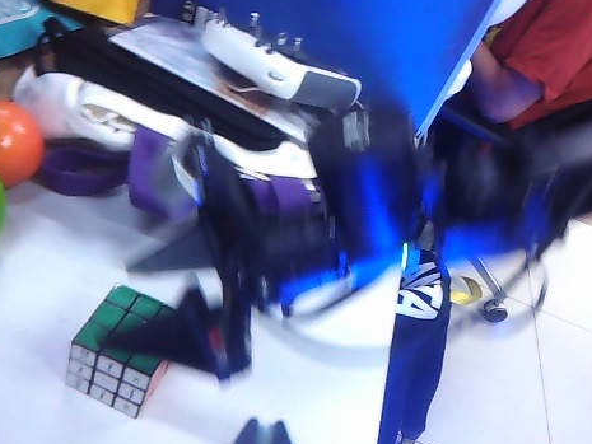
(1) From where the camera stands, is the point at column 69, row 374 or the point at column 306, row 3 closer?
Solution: The point at column 69, row 374
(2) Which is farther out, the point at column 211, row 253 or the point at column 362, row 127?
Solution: The point at column 211, row 253
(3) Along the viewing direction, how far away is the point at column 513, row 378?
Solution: 61.8 in
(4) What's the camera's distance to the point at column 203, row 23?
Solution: 30.8 in
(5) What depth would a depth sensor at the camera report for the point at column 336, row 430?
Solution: 18.4 in
